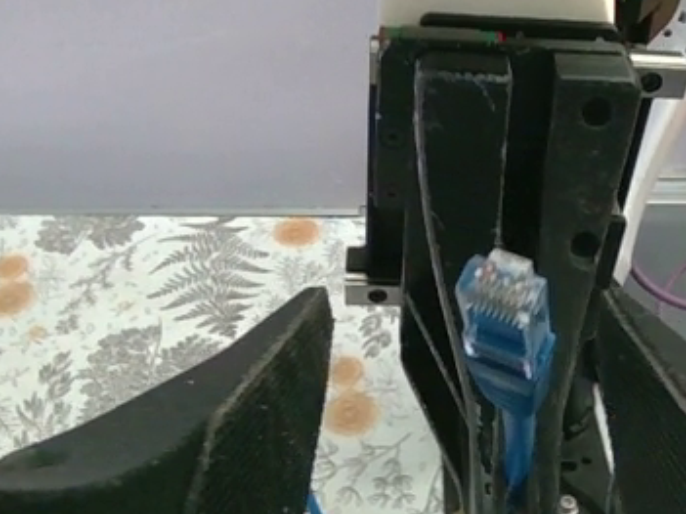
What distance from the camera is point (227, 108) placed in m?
0.809

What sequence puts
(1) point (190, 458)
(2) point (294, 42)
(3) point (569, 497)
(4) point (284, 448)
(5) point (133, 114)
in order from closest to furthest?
(1) point (190, 458), (4) point (284, 448), (3) point (569, 497), (2) point (294, 42), (5) point (133, 114)

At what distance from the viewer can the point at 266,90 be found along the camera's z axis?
31.35 inches

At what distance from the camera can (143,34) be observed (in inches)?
30.18

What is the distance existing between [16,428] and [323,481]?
8.52 inches

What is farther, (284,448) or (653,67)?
(653,67)

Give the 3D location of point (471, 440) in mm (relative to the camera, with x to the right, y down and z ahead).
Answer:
(31, 43, 200)

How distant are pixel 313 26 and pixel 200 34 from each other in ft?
0.329

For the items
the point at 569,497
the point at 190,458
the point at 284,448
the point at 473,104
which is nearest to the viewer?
the point at 190,458

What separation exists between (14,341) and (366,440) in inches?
11.24

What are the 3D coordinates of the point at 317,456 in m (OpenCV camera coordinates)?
(-0.014, 0.134, 0.591)

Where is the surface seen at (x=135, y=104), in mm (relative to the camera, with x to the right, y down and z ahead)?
(-189, -143, 812)

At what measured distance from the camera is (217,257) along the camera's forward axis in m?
0.756

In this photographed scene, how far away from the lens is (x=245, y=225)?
2.594ft

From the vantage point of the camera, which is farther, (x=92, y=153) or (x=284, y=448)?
(x=92, y=153)

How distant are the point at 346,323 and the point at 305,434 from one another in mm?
564

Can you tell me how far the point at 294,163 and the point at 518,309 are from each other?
729 mm

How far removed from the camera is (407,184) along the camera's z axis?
0.210m

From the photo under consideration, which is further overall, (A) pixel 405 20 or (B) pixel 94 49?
(B) pixel 94 49

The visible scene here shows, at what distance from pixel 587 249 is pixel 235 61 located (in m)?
0.627

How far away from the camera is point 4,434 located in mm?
622

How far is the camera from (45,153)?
2.781 ft

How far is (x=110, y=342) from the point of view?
26.93 inches
